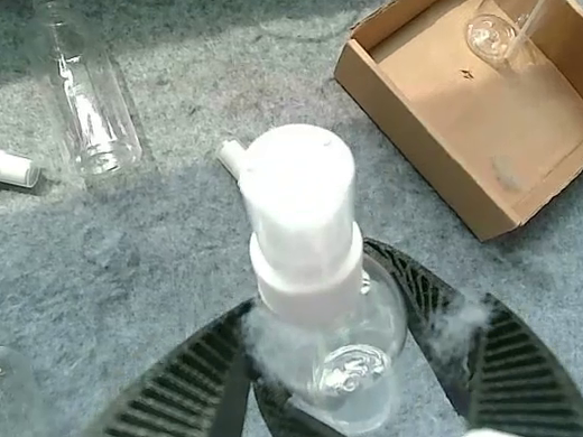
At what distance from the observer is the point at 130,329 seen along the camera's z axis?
0.285 metres

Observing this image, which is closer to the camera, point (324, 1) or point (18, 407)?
point (18, 407)

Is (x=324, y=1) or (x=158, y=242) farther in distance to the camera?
(x=324, y=1)

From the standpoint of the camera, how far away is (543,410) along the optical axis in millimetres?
88

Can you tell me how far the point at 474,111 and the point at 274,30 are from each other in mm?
151

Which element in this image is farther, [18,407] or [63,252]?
[63,252]

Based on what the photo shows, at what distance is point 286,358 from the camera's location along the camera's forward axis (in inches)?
5.16

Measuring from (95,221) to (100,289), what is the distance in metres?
0.041

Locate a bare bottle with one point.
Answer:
[88,93]

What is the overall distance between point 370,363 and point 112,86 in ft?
0.854

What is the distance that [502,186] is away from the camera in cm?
34.7

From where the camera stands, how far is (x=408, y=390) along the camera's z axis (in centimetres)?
30.0

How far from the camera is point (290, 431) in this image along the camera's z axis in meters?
0.145

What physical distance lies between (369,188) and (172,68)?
5.90 inches

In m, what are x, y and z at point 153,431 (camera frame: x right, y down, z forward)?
(-0.024, 0.037, 0.087)

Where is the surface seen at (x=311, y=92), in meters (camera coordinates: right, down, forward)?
(0.013, -0.085, 0.344)

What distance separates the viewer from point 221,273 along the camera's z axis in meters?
0.302

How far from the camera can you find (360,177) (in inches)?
13.11
